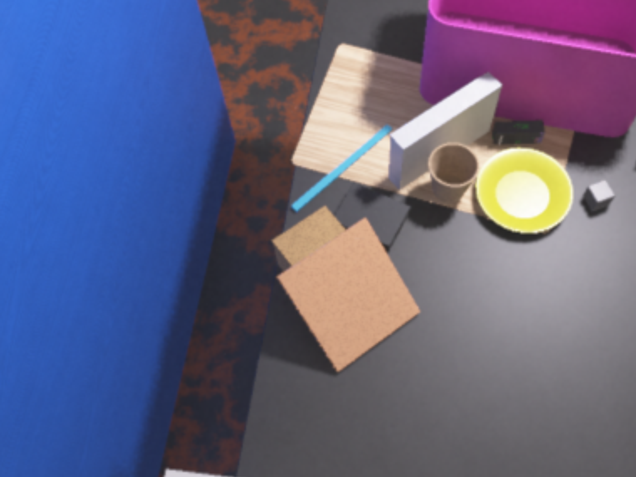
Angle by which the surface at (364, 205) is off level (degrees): 0 degrees
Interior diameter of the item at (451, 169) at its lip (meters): 0.07 metres
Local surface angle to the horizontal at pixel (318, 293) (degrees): 35 degrees
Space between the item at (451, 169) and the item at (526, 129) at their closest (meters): 0.08 metres
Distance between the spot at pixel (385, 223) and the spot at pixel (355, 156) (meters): 0.13 metres
